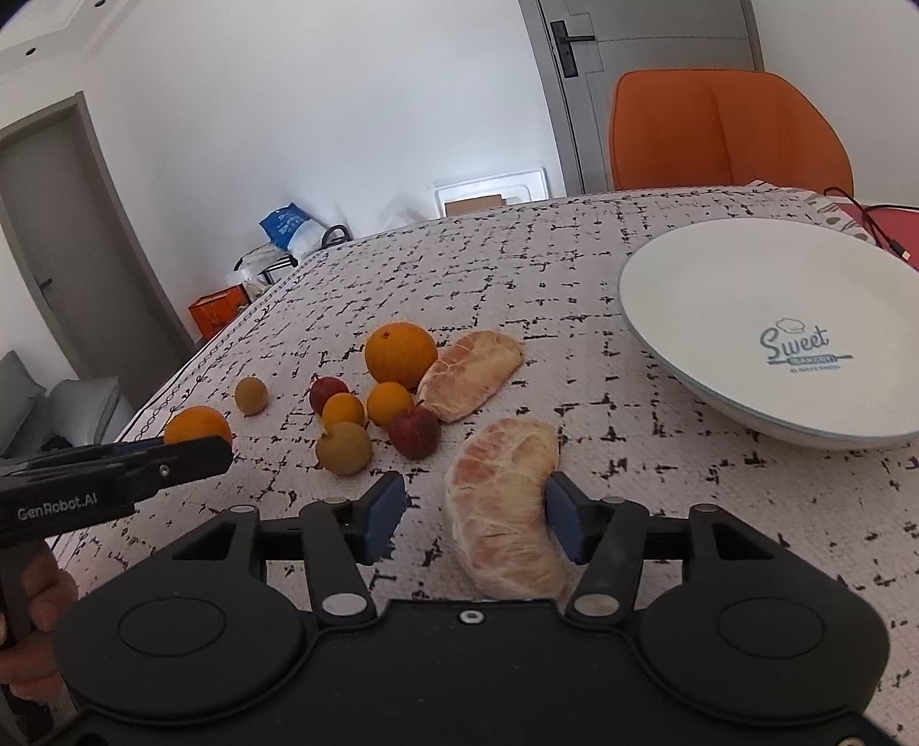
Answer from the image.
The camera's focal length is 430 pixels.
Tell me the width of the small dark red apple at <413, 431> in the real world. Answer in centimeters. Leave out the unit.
2.5
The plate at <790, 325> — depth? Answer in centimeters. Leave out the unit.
19.3
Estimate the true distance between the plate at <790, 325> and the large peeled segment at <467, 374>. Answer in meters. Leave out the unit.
0.187
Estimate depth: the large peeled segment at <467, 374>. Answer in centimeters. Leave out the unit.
22.1
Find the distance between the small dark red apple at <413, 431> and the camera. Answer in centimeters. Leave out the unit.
19.6
